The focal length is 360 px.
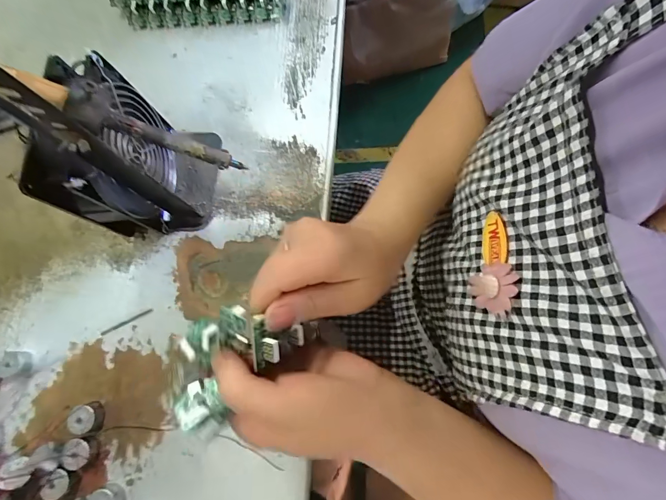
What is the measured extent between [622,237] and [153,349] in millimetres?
361

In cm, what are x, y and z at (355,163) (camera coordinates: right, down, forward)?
(7.0, -26.7, 109.7)

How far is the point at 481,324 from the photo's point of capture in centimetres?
23.6

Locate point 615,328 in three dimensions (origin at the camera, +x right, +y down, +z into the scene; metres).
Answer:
(0.135, 0.037, 0.168)

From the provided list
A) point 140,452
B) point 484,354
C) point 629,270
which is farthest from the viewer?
point 140,452

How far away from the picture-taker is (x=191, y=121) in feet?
1.303

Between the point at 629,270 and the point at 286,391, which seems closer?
the point at 629,270

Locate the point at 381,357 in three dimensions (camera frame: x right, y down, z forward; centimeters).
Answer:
(6.2, 13.5, 45.4)

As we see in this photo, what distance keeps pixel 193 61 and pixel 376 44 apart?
2.462 ft

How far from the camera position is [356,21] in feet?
3.107

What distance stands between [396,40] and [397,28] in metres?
0.031

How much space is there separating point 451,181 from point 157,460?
1.134ft

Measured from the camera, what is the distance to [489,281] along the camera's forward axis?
0.224m

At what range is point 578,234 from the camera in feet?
0.591

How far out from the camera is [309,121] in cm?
37.8

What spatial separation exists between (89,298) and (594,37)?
45.3 centimetres

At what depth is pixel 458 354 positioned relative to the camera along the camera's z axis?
26.0cm

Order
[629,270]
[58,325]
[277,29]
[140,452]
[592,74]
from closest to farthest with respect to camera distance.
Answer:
1. [629,270]
2. [592,74]
3. [140,452]
4. [58,325]
5. [277,29]

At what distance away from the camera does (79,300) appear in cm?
35.9

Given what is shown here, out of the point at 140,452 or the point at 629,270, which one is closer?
the point at 629,270

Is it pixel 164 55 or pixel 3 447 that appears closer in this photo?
pixel 3 447

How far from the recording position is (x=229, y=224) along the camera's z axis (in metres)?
0.360

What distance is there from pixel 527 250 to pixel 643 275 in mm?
70
